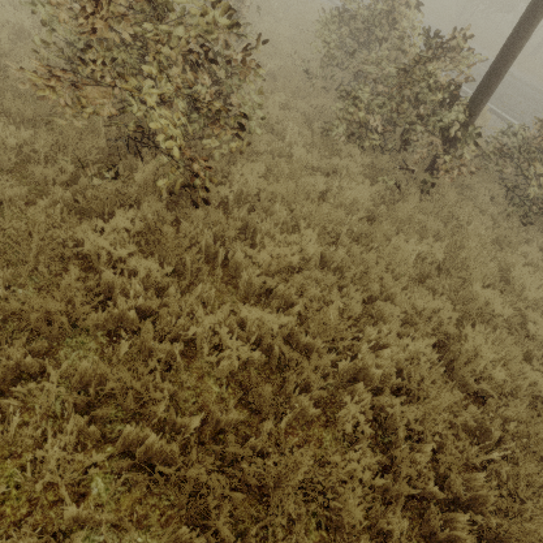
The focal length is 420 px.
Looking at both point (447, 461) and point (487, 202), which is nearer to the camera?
point (447, 461)

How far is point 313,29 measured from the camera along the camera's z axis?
12.4 meters

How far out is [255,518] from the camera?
11.8ft

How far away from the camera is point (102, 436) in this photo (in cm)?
355

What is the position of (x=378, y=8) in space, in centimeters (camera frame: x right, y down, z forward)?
(201, -496, 731)

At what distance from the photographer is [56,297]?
3624mm

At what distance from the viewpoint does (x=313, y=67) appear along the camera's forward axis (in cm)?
949

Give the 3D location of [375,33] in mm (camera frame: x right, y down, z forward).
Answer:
(2065, -4745, 7773)

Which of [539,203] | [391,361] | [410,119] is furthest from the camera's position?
[539,203]

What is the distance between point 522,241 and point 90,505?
7.73 meters

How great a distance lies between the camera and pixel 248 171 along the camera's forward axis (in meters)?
5.77

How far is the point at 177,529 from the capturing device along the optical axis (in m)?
3.36

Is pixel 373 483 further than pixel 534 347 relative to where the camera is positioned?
No

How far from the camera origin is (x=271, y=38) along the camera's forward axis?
10.3 meters

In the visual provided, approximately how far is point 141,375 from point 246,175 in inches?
125

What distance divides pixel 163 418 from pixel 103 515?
0.81 meters

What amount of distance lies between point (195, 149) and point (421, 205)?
381cm

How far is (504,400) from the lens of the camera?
4.88 meters

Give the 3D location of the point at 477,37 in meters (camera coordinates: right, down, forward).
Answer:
(11.25, -12.89, 21.60)

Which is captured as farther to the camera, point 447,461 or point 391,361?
point 391,361

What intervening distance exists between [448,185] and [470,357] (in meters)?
3.81

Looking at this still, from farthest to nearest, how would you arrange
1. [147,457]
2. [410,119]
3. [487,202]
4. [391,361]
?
[487,202] → [410,119] → [391,361] → [147,457]

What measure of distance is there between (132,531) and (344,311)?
307 cm
